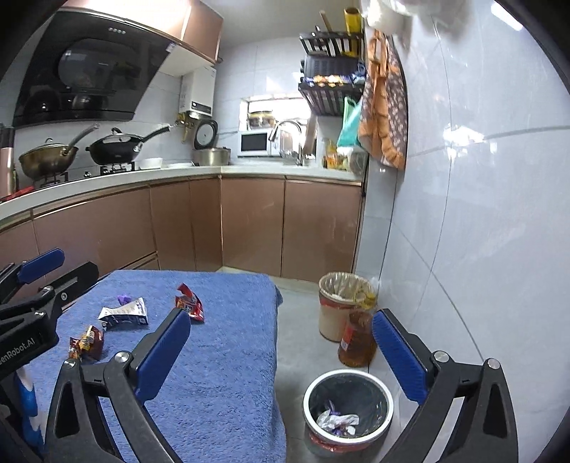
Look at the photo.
The taller lined bin at (338, 303) is how far from the camera?
=> 35.9 inches
Order the amber oil bottle at (356, 338) and the red wrapper at (191, 303) by distance to the camera: which is closest?
=> the red wrapper
What's the straight distance from the small purple wrapper at (124, 297) over to the amber oil bottle at (356, 338)?
=> 32.7 inches
is the blue towel at (221, 356) nearer to camera compared to the small round bin at (347, 410)
Answer yes or no.
=> yes
Estimate how far from the lens the white wrapper at (123, 315) is.
=> 15.1 inches
Of pixel (95, 233) and the small purple wrapper at (124, 297), which lies nearer to the camera?
=> the small purple wrapper at (124, 297)
